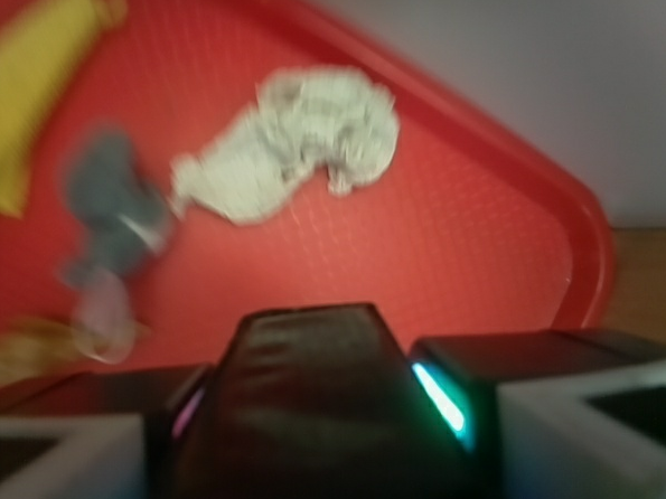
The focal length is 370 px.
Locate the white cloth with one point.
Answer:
(294,137)

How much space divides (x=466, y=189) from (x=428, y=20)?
9.1cm

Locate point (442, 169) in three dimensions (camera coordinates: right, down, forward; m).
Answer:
(0.062, -0.045, 0.212)

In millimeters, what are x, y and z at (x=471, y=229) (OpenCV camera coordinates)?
(81, -11, 217)

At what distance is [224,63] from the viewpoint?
0.183 m

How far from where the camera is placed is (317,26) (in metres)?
0.183

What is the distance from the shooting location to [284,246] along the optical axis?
0.643 ft

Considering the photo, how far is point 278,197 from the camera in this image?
0.191 metres

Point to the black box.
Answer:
(308,377)

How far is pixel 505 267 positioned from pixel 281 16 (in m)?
0.186

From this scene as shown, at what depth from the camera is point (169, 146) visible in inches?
7.06

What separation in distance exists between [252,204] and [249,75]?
0.065 m

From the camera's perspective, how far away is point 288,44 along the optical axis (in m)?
0.189

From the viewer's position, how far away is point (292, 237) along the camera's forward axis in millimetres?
197

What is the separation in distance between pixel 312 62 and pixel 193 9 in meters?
0.065

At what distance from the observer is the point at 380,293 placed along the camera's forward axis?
0.207 meters
